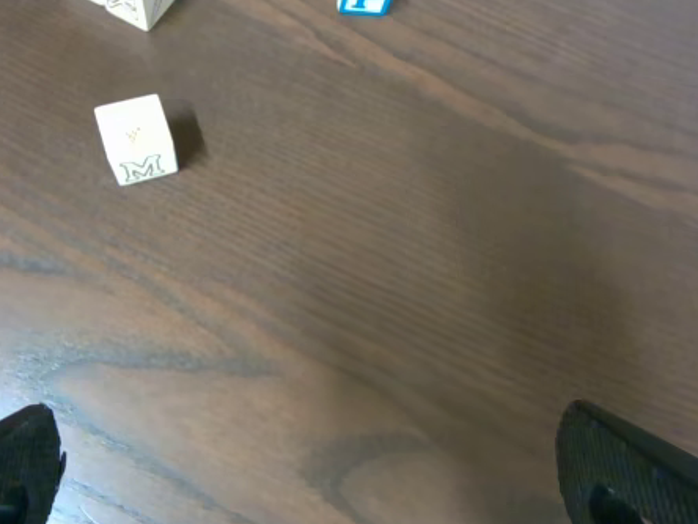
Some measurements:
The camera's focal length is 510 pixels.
Input: Can you tell how far pixel (346,342) is from the camera?
Output: 25.4cm
Input: Tell me the distance between pixel (412,117) and pixel (338,230).
Output: 8.6cm
Input: What is the depth value of pixel (428,394)?
Output: 25.7cm
